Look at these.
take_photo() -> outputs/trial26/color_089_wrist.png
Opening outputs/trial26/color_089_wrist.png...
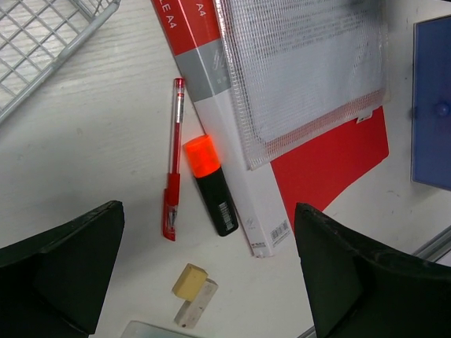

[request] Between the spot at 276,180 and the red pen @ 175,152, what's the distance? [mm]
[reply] approx 112mm
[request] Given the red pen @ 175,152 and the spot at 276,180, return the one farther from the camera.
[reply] I think the spot at 276,180.
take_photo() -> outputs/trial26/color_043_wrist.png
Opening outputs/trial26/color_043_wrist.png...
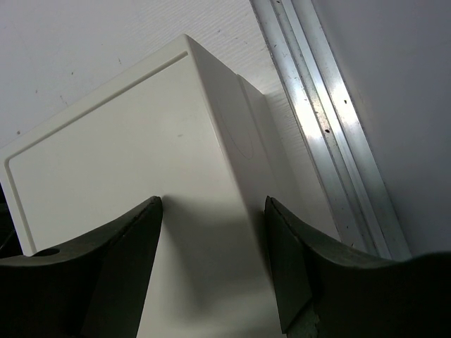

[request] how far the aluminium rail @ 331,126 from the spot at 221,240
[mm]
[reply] About 198mm apart.
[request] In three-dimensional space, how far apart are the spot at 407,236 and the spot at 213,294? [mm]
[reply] About 214mm, straight-line.
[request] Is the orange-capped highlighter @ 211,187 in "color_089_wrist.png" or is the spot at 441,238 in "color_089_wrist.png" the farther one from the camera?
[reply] I think the spot at 441,238 in "color_089_wrist.png".
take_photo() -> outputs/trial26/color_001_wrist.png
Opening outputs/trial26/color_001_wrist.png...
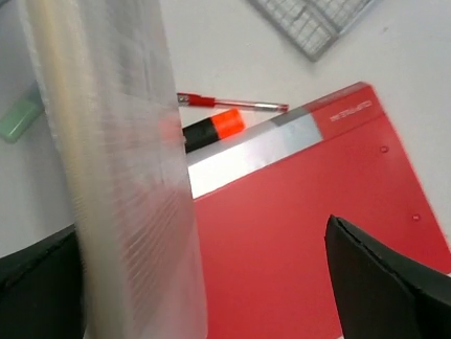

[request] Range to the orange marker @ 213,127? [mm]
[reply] 446mm or so.
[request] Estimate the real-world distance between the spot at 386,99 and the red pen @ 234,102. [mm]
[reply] It's about 188mm.
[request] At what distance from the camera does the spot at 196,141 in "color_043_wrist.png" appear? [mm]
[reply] About 140mm.
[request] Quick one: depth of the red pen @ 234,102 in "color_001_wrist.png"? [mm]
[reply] Somewhere near 466mm.
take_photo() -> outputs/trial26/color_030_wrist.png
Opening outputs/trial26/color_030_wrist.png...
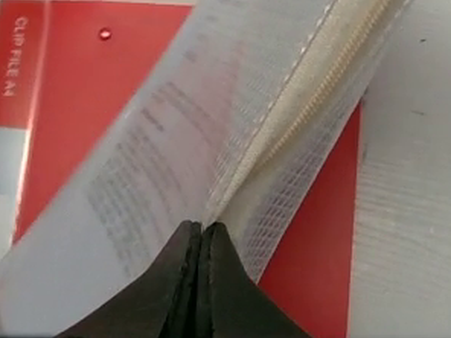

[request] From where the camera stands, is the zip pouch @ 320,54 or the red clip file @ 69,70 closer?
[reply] Closer: the zip pouch
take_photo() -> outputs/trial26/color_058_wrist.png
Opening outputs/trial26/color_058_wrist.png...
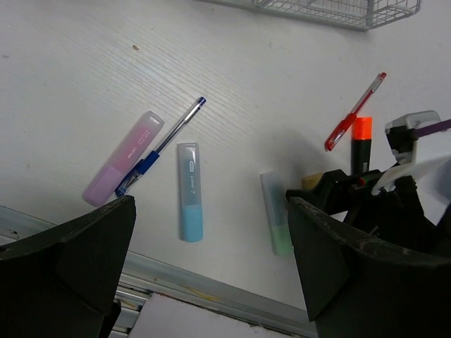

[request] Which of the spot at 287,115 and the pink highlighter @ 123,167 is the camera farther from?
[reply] Looks like the spot at 287,115.
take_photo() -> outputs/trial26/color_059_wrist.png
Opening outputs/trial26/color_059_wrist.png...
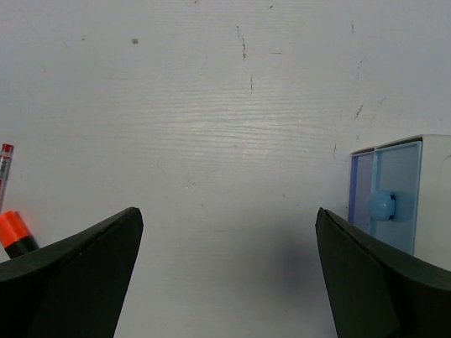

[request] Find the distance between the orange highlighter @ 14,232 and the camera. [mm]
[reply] That's 347mm.
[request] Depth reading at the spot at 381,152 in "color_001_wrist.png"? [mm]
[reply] It's 465mm away.
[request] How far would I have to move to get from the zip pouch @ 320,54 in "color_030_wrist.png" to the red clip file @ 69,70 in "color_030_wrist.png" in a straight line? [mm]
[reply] Just about 238mm.
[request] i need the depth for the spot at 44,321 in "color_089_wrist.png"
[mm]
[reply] Around 83mm.
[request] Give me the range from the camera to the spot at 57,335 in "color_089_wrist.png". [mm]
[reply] About 89mm.
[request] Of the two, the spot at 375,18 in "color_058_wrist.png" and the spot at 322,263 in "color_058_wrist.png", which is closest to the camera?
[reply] The spot at 322,263 in "color_058_wrist.png", it seems.
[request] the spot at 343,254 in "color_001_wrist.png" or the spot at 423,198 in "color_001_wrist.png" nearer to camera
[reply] The spot at 343,254 in "color_001_wrist.png", by the look of it.
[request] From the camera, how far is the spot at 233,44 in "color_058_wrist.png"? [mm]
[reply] The depth is 330mm.
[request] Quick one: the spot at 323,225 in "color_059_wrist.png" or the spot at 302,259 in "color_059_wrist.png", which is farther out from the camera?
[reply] The spot at 302,259 in "color_059_wrist.png".
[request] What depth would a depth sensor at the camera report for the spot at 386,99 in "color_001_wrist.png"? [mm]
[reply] The depth is 494mm.
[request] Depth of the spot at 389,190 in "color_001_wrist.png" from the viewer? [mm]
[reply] Roughly 461mm from the viewpoint.
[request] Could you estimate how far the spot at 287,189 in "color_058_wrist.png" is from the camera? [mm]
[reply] Looks like 380mm.
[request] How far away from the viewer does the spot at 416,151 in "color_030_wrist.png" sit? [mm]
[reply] 350mm, roughly.
